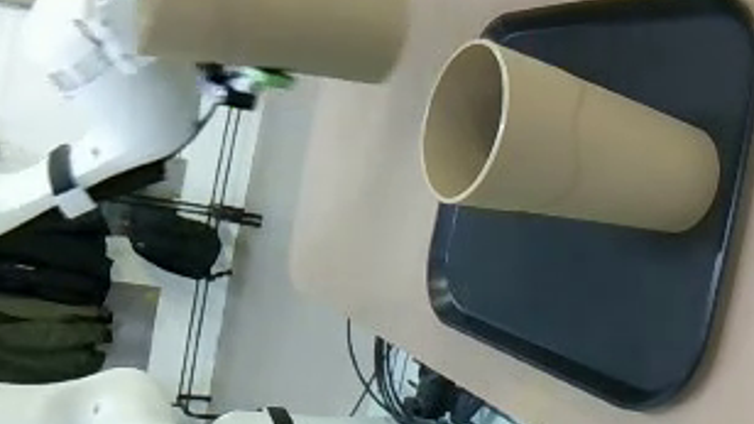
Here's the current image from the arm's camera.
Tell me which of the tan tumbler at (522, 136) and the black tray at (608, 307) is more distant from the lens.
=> black tray
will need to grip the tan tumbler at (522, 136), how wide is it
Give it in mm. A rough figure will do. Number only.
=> 73
